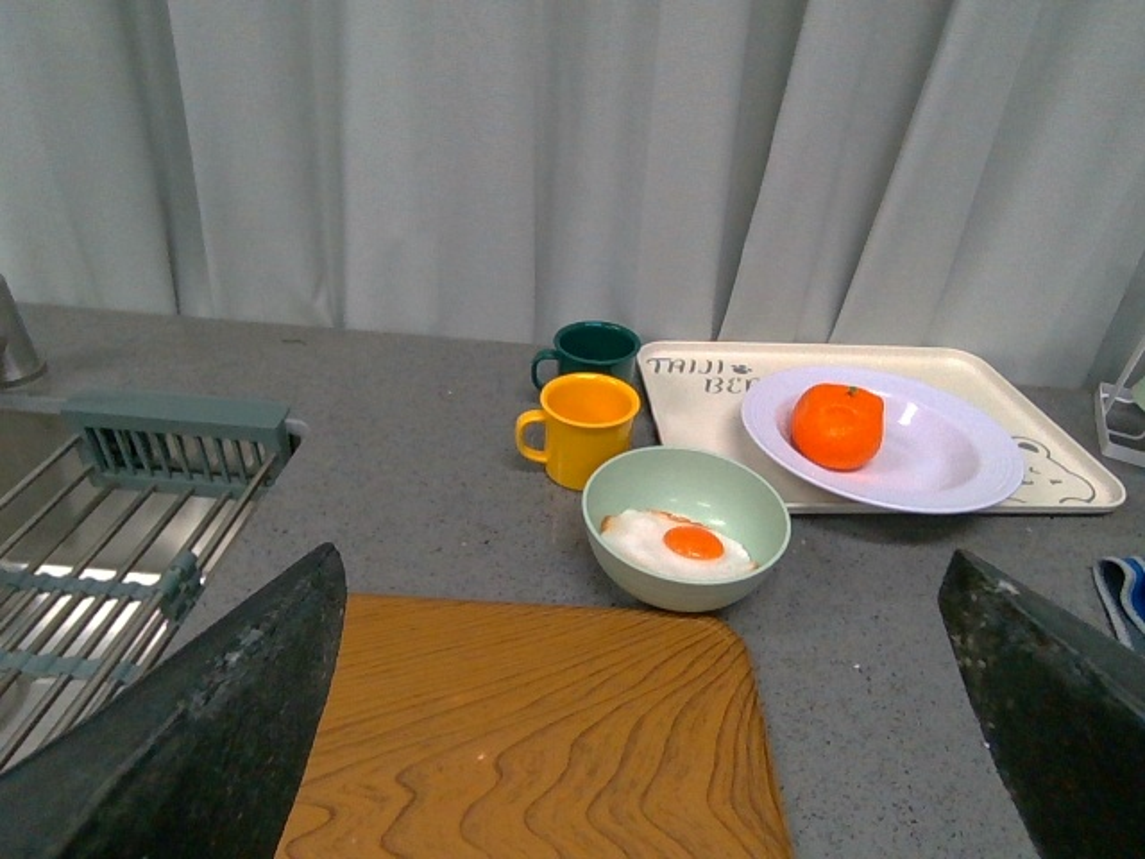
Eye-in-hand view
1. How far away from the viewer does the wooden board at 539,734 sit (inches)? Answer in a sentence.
The camera is separated from the wooden board at 539,734 by 14.6 inches.
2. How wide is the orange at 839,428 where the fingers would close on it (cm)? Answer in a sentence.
The physical width of the orange at 839,428 comes out to 7.4 centimetres.
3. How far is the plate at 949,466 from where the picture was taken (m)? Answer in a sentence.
The camera is separated from the plate at 949,466 by 0.606 metres.
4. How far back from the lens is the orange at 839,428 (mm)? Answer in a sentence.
Along the camera's viewing axis, the orange at 839,428 is 566 millimetres out.
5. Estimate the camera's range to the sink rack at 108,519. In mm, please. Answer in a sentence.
The camera sees the sink rack at 108,519 at a depth of 606 millimetres.
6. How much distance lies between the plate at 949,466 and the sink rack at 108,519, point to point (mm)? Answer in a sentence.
A string stretched from the plate at 949,466 to the sink rack at 108,519 would measure 721 millimetres.
